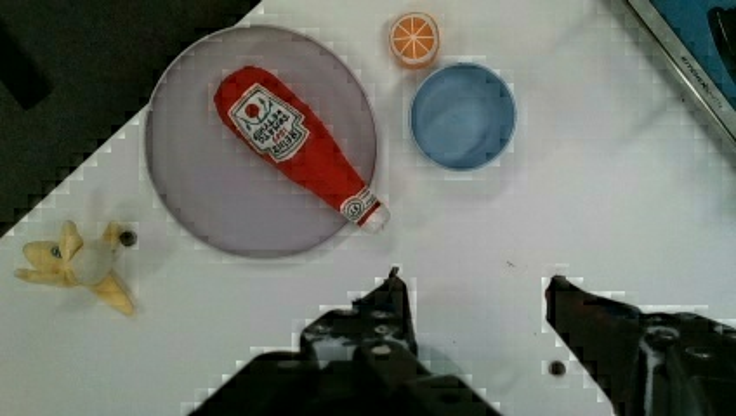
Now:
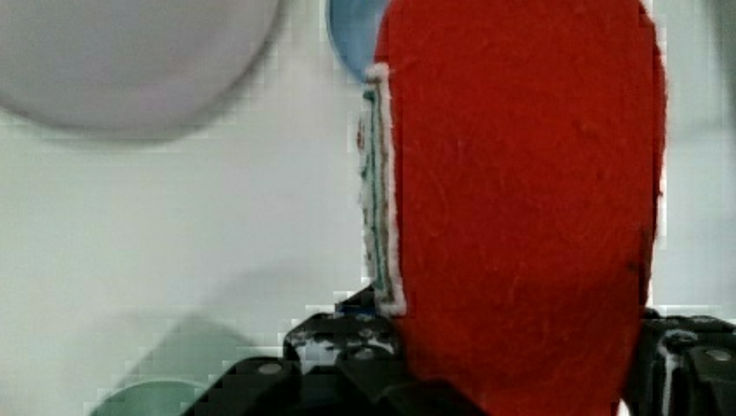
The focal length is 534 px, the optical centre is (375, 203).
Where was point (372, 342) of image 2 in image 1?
on the gripper
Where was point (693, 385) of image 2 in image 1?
on the gripper
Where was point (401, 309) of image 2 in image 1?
moved
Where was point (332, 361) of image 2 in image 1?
on the gripper
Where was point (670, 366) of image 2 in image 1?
on the gripper
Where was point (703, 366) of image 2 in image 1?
on the gripper
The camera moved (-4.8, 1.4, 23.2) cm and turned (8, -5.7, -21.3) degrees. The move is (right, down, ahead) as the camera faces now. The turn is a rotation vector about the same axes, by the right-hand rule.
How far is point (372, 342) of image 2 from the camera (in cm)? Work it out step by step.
Same point in image 1: it moves with the camera, so can't triangulate
Estimated depth ≈ 11.8 cm
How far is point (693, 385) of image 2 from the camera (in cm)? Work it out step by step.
Same point in image 1: it moves with the camera, so can't triangulate
Estimated depth ≈ 10.7 cm
